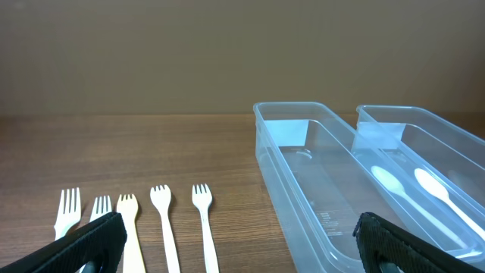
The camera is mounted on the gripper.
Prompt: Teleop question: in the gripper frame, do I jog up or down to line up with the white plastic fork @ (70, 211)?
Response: Down.

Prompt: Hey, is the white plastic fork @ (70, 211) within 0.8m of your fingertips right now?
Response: Yes.

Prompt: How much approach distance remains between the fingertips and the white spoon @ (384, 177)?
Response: Roughly 20.0cm.

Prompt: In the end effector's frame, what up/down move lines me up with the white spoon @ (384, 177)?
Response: 11.9cm down.

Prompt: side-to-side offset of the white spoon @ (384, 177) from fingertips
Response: 19.0cm right.

